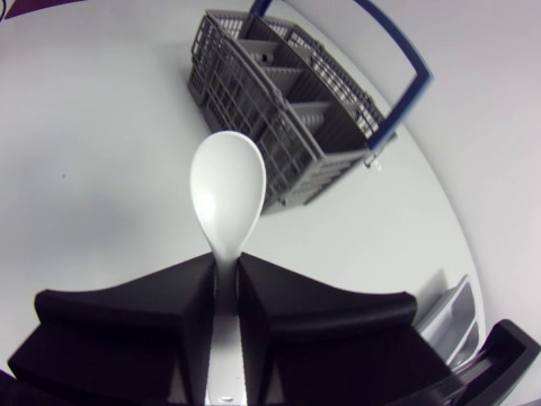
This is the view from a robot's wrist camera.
Question: In this photo, does the spot at (259,113) lie less than 100 mm from the point the shot was taken from? Answer yes or no.
Answer: No

Question: how far away is the spot at (342,184) from the camera in this shot
Answer: 365 mm

Question: how far is the spot at (254,89) from the spot at (43,31) in real life
Answer: 433 mm

